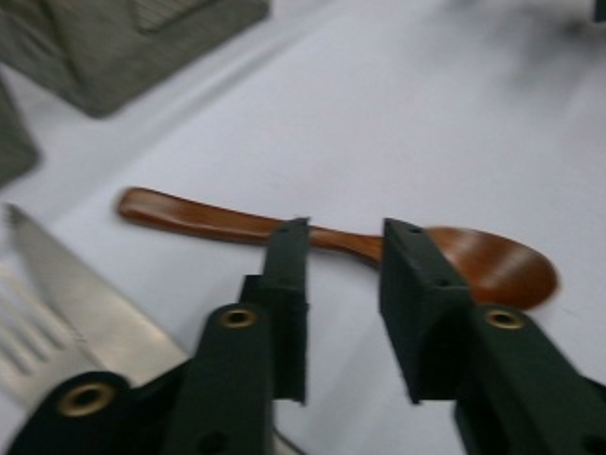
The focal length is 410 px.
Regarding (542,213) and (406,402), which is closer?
(406,402)

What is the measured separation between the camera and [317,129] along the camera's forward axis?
225mm

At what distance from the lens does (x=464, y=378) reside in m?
0.07

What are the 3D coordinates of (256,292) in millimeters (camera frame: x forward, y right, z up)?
(77, -9, -12)

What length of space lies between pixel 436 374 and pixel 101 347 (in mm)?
119

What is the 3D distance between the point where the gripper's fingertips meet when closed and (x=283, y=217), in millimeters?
79

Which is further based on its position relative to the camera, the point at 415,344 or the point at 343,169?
the point at 343,169

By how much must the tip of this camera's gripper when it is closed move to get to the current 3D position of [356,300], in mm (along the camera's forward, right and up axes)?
(56, 11, -22)

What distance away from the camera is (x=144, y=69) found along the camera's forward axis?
213mm

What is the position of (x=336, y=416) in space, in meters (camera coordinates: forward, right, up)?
(0.142, 0.012, -0.066)

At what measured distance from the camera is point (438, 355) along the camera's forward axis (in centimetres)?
7.8

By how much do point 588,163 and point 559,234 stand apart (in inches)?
2.52

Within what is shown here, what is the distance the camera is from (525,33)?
0.31m

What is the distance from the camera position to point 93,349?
145 mm

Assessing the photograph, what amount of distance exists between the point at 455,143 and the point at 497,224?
5.7cm

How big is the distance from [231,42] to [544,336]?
0.830ft

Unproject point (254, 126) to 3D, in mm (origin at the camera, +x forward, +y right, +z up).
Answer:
(221, -26, 54)

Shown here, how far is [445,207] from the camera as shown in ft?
0.67

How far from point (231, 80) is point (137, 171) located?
8.4cm

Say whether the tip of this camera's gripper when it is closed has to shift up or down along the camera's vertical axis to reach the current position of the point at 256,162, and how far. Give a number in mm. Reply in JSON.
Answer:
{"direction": "up", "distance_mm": 40}

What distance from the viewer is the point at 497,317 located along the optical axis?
0.07m

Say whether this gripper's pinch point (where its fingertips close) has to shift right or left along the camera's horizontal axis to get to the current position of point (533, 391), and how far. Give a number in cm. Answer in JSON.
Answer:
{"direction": "right", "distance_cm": 2.0}

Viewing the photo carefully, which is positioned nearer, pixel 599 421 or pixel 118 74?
pixel 599 421

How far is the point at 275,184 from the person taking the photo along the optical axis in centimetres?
19.9

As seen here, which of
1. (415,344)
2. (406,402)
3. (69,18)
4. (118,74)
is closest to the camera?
(415,344)

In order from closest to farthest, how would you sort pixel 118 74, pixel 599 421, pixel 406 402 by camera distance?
1. pixel 599 421
2. pixel 406 402
3. pixel 118 74
